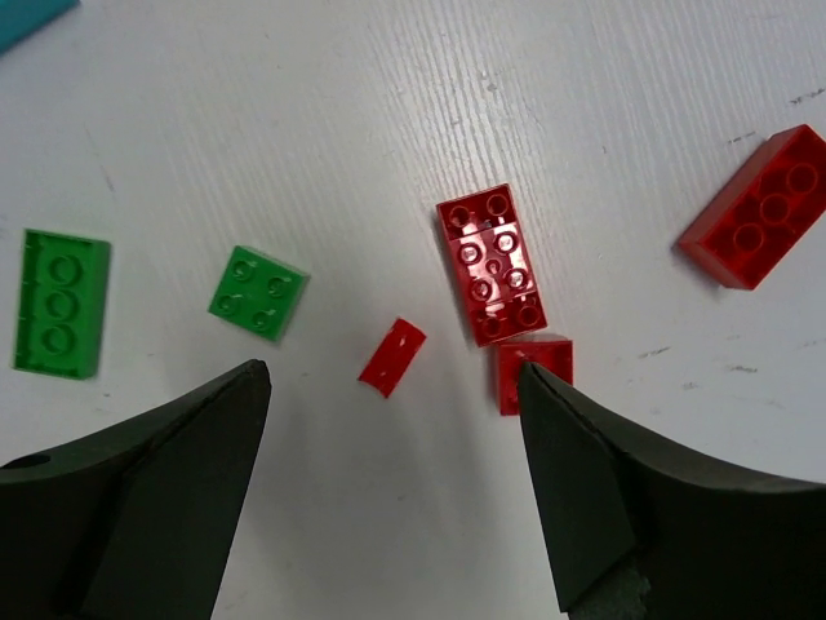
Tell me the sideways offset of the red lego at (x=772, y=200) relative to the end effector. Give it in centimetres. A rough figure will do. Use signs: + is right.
+16

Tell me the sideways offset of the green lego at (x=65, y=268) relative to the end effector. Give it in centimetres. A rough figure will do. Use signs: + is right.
-15

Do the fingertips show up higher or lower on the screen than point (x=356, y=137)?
lower

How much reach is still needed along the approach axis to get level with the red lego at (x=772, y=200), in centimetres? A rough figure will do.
9

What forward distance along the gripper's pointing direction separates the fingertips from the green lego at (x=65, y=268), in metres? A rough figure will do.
0.08

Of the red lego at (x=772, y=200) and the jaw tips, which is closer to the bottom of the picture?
the jaw tips

